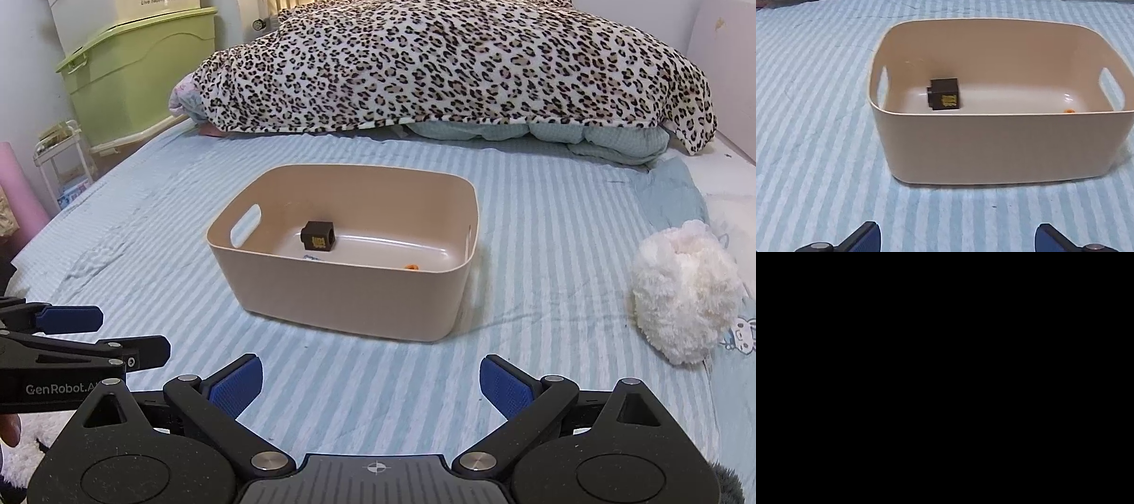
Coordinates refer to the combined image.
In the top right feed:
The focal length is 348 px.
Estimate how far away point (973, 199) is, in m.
0.382
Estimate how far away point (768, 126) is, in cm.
45.8
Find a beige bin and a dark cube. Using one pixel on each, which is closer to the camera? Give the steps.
Beige bin: pixel (1004, 140), depth: about 33.0 cm
Dark cube: pixel (945, 93), depth: about 47.4 cm
Comparison: 33.0 < 47.4
Closer: beige bin
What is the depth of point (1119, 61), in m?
0.396
